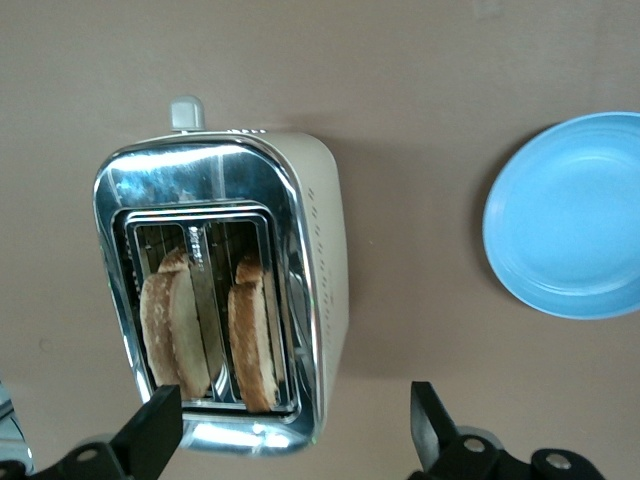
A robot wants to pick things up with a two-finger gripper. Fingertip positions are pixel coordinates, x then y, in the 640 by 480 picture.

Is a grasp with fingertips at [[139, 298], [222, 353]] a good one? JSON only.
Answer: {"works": true}

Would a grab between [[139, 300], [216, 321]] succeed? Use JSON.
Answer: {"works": true}

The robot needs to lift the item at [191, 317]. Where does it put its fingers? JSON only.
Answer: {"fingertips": [[141, 335], [224, 322]]}

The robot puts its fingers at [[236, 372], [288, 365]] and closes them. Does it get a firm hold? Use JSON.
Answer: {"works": true}

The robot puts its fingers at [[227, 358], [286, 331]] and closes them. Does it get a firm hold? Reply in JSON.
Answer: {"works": true}

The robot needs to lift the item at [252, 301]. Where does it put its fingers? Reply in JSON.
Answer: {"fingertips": [[227, 341], [286, 339]]}

